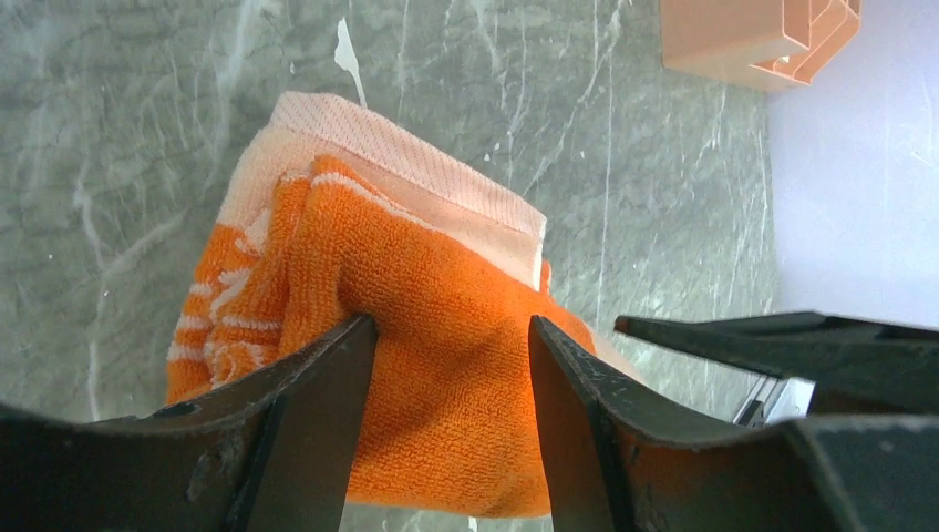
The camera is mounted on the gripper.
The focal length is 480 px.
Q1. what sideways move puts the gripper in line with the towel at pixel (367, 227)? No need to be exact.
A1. Close to 0.02 meters left.

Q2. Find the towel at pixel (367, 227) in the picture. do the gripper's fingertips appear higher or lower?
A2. In the picture, the gripper's fingertips appear lower than the towel at pixel (367, 227).

